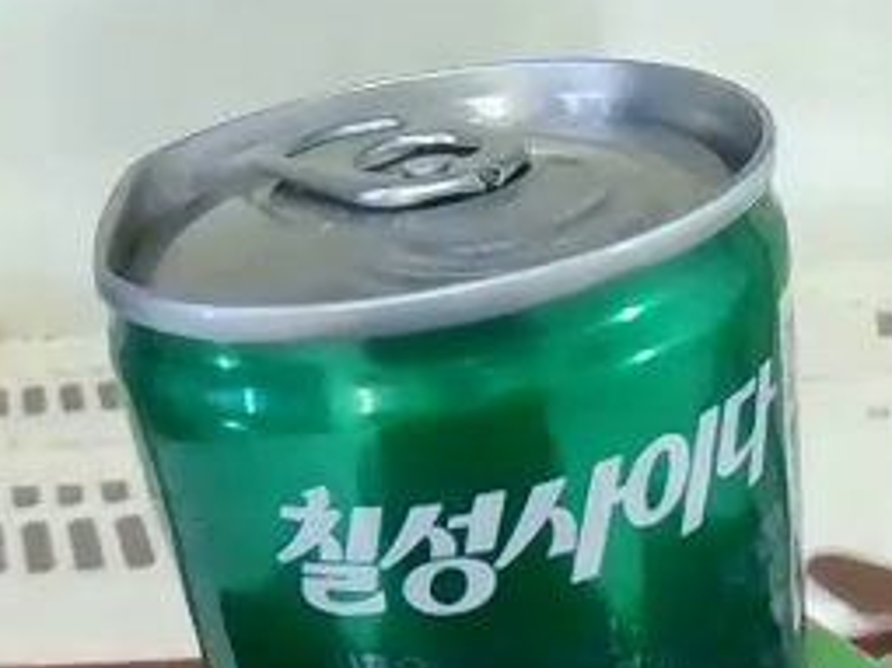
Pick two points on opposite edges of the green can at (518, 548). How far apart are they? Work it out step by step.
True size ≈ 5.0 cm
Edges: (182, 586), (797, 518)
Apparent size = sqrt((797 - 182)^2 + (586 - 518)^2) = 619 px
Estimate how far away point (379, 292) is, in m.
0.083
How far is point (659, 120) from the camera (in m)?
0.105
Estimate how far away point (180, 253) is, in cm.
9.5
